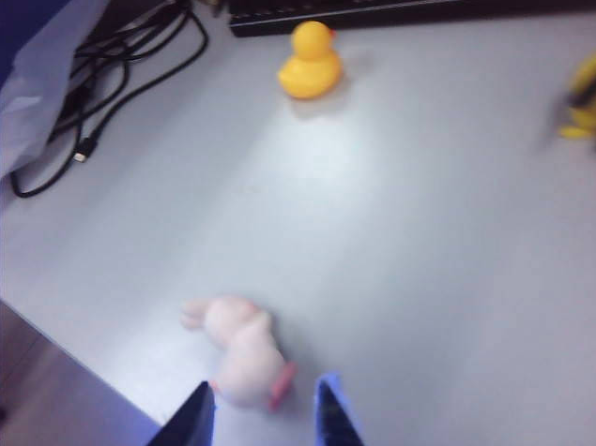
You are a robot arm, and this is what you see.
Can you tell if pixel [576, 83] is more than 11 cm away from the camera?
yep

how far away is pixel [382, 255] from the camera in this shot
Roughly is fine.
That's 24 cm.

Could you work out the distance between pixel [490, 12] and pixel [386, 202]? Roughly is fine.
The distance is about 17 cm.

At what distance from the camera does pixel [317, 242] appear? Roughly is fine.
I'd estimate 26 cm.

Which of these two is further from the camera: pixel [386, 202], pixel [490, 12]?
Pixel [490, 12].

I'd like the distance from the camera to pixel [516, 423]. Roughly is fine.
Depth: 18 cm.

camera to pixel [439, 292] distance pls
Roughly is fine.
About 22 cm from the camera.

